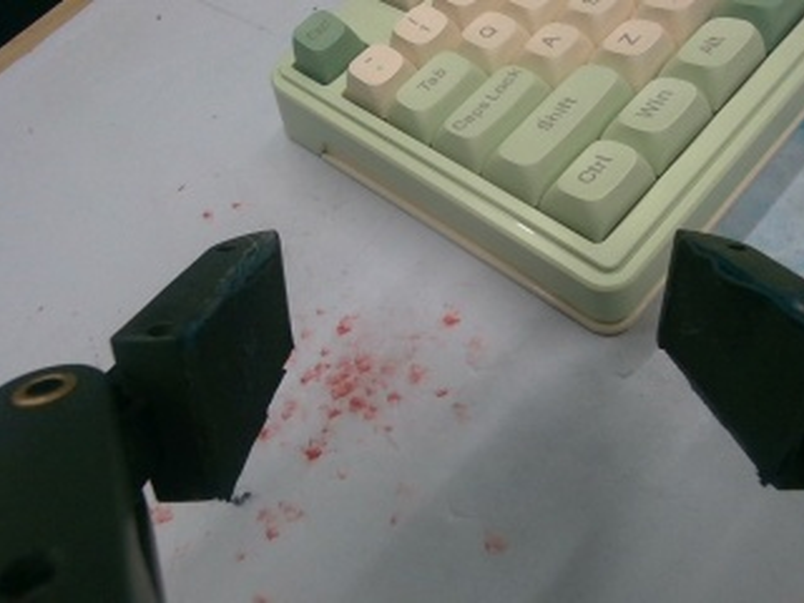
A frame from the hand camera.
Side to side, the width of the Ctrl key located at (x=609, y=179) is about 0.023 m.
